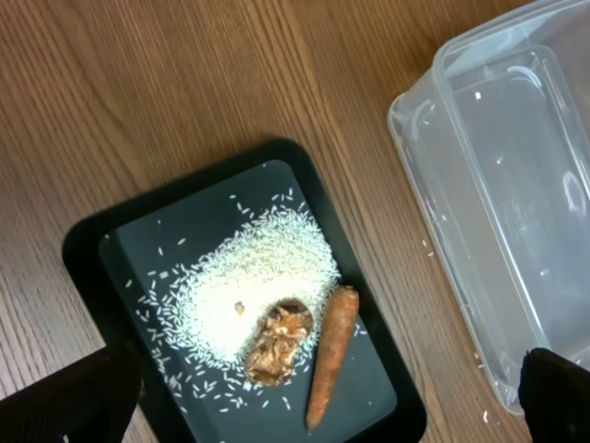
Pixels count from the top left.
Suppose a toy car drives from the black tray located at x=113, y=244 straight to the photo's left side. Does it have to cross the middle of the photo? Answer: No.
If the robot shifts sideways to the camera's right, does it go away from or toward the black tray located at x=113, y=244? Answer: Away from.
